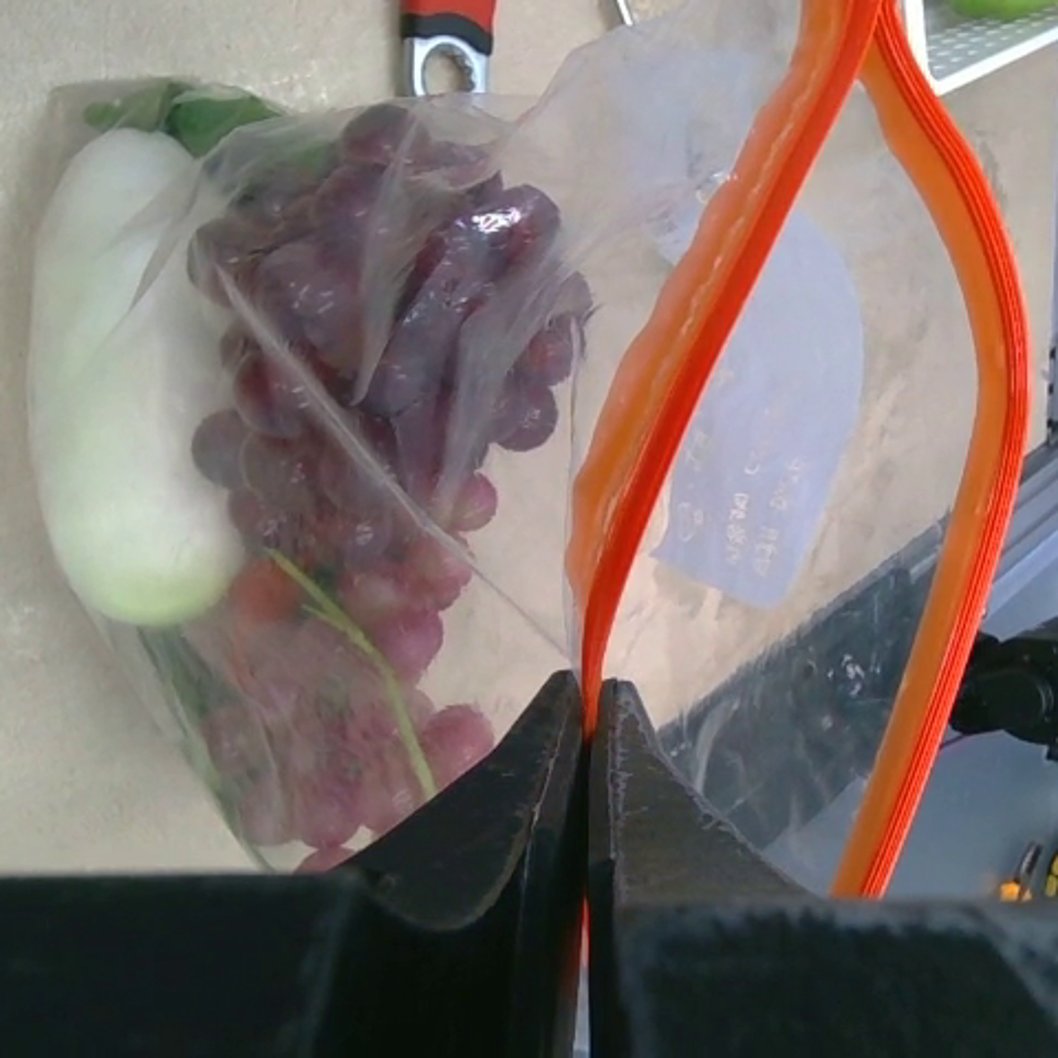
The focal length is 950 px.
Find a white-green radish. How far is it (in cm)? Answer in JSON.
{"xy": [120, 364], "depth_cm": 24.7}
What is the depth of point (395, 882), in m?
0.072
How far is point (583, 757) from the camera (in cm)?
11.1
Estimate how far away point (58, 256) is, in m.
0.252
